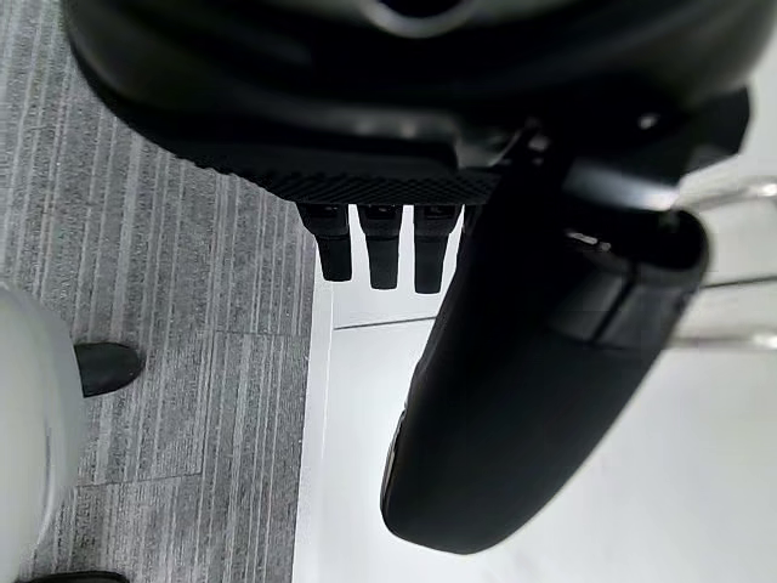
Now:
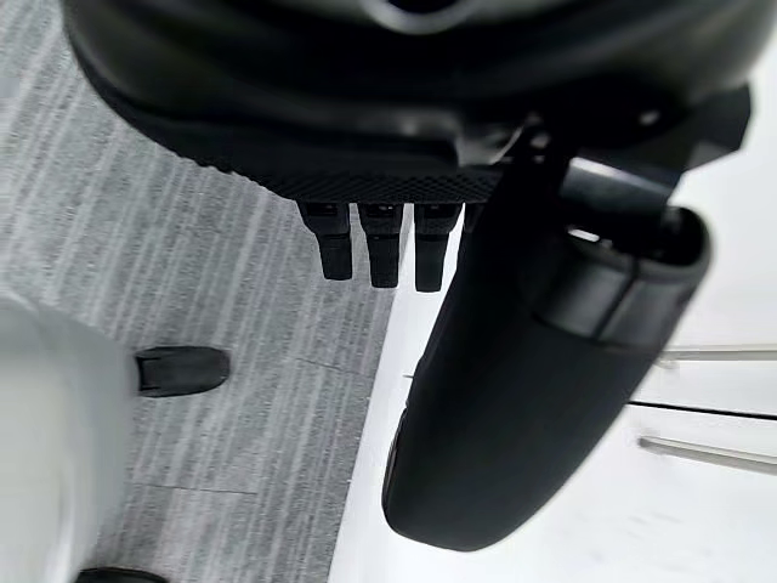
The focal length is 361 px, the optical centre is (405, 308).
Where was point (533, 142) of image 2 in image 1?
on the gripper
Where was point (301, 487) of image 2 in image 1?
[249, 458]
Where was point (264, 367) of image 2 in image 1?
[179, 345]
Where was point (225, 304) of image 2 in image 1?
[116, 284]
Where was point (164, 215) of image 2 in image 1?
[19, 193]
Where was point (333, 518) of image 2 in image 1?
[289, 479]
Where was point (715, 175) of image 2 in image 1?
hidden
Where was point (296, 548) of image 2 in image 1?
[255, 515]
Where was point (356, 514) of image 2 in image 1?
[312, 471]
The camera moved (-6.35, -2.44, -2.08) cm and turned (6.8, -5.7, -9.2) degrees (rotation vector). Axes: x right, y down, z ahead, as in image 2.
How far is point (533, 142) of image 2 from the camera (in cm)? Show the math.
Same point in image 1: it moves with the camera, so can't triangulate
Estimated depth ≈ 5.0 cm
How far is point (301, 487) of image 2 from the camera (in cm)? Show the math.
Same point in image 1: (249, 458)
Lens distortion: small
Without the rotation = (249, 458) rotated by (-6.8, 5.7, 9.2) degrees = (258, 478)
Parallax in x = 258 − 301 = -43 px
Pixels from centre = 258 − 405 = -147 px
Depth = (focal length × move right − pixels from centre × move ahead) ÷ parallax = (361 × (-6.35) − (-147) × (-2.08)) ÷ (-43) = (-2292.35 − 305.76) ÷ (-43) = -2598.11 ÷ (-43) = 60.4 cm
